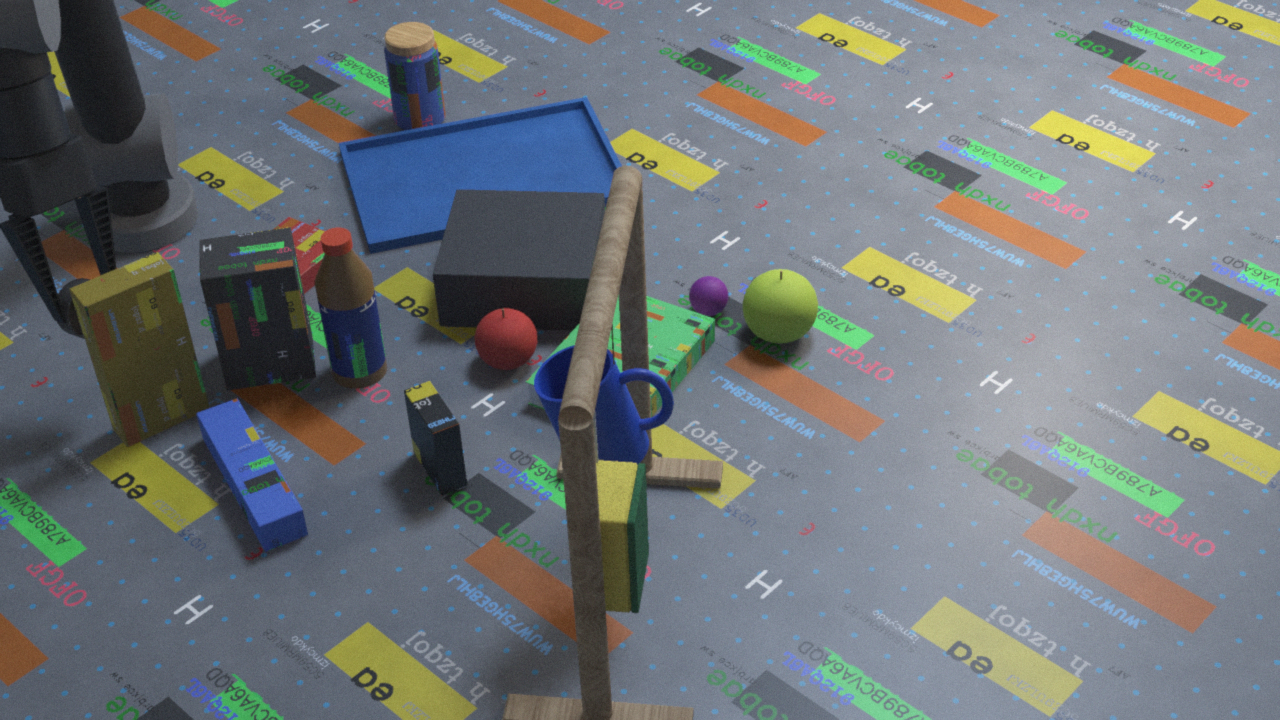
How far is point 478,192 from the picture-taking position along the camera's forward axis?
1.967m

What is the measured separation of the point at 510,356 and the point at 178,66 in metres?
0.801

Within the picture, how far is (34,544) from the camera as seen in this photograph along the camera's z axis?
167.8cm

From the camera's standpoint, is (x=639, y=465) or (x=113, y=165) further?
(x=113, y=165)

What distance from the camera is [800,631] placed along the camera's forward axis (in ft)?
5.146

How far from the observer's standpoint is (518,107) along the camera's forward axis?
7.312 ft

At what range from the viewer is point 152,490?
1729 mm

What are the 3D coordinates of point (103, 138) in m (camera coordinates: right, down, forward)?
(-0.590, -0.243, 1.938)

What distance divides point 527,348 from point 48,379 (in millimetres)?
510

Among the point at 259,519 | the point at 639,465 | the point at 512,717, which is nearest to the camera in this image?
the point at 639,465

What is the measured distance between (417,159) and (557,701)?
85.7 cm

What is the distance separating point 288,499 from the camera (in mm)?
1663

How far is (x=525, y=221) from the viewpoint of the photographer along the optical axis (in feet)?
6.309

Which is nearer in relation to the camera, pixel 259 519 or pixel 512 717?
pixel 512 717

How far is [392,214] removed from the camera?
6.753ft

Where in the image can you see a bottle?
[349,313]

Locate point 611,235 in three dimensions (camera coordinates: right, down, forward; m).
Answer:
(-0.023, -0.100, 1.413)

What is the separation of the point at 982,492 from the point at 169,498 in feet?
2.584
